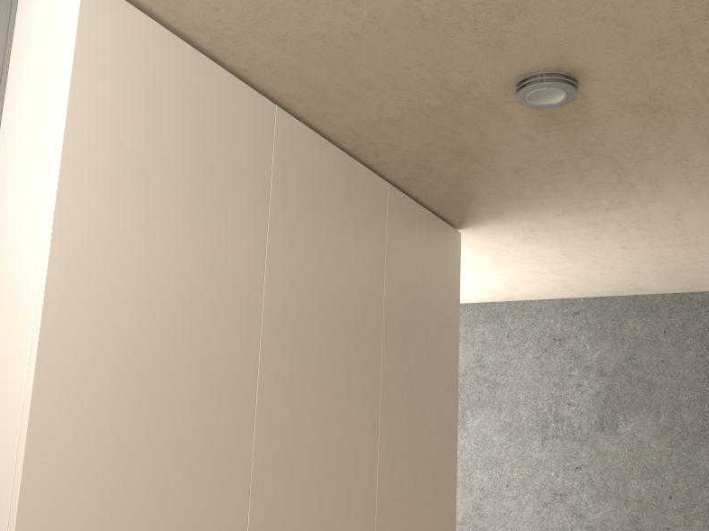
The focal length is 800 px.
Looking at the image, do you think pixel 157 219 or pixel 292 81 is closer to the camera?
pixel 157 219

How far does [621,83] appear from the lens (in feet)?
7.67

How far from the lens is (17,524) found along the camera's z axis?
1571 mm

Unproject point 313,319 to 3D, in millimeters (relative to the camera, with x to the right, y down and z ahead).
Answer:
(-136, 179, 2629)

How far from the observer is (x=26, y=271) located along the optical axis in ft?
5.62

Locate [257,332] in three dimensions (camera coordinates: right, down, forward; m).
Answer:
(-0.29, 0.20, 2.35)

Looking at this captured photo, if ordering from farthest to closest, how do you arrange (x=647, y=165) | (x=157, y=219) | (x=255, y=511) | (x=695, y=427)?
(x=695, y=427), (x=647, y=165), (x=255, y=511), (x=157, y=219)

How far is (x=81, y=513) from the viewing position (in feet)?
5.63

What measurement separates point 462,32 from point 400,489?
5.90ft

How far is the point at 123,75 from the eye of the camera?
1.93 m

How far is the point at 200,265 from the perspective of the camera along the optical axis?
2.14 meters

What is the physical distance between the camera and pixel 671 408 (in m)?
4.94

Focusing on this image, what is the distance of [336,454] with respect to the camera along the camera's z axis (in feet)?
8.84

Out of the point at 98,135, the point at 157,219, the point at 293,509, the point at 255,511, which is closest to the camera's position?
the point at 98,135

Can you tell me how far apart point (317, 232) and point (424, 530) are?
140 cm

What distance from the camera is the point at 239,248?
2.30 m

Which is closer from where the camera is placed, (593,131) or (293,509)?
(293,509)

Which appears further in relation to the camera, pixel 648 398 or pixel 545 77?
pixel 648 398

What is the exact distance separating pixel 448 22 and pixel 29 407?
135 centimetres

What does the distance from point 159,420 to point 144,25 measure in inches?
39.1

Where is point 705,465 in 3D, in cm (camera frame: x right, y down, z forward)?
(207, 118, 479)

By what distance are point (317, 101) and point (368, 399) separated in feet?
3.61

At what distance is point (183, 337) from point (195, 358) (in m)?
0.07
